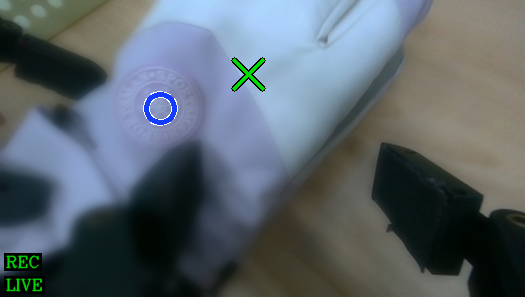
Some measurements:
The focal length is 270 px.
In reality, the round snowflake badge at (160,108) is 32 mm wide.
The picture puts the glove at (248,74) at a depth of 112 mm.
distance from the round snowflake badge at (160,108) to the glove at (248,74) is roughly 38 mm
